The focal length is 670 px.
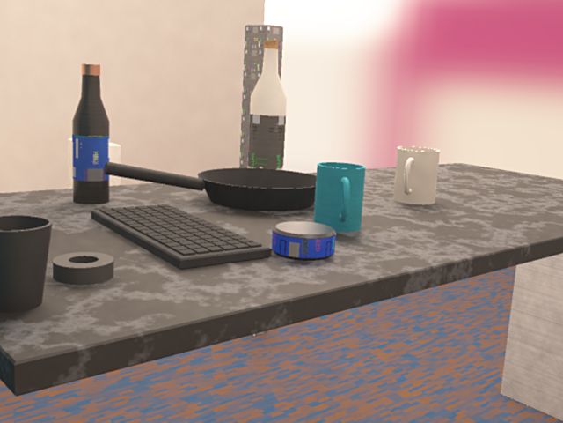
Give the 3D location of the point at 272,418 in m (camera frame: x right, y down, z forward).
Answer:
(-0.032, 0.722, 2.359)

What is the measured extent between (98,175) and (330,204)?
1.313 ft

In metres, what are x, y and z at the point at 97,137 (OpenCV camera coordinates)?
(-0.305, -0.123, 1.131)

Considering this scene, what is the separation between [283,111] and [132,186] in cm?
34.2

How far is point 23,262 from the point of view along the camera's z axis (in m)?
0.631

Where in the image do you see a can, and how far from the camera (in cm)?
[303, 241], 86.2 cm

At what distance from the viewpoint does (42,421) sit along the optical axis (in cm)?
227.5

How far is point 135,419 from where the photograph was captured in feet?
7.598

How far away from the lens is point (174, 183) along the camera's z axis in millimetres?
1174

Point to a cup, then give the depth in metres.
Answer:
(12, 260), 0.626 metres

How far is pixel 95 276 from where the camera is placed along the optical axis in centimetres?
73.6

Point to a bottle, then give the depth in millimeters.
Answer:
(267, 115), 1382 millimeters

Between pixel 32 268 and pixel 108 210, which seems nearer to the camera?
pixel 32 268

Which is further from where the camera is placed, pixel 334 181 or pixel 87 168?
pixel 87 168

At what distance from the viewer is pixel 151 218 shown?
3.261 feet

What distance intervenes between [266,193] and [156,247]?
0.329 metres

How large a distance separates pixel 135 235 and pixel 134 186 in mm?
458

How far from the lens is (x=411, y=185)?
1.313m

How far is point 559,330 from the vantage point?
2.399 m
